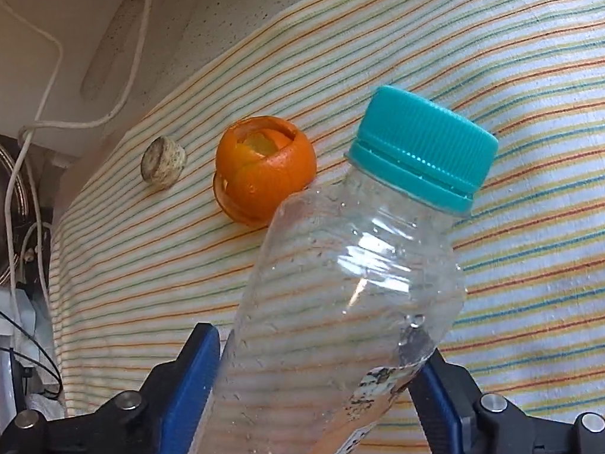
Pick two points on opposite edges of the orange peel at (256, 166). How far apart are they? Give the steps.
Physical span: about 5.3 cm
Edges: (219, 204), (297, 127)
Apparent span = sqrt((297 - 219)^2 + (204 - 127)^2) = 110 px
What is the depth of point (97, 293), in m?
0.284
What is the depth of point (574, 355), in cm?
9.4
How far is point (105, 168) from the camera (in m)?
0.304
